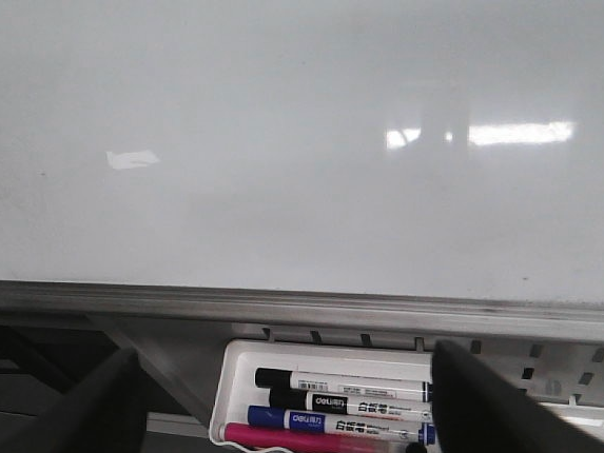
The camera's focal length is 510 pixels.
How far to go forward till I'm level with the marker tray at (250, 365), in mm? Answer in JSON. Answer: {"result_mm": 284}
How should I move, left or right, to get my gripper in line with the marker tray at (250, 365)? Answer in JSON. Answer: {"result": "left"}
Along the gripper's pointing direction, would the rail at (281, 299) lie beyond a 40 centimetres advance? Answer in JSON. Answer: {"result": false}
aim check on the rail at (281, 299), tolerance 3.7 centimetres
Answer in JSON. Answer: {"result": false}
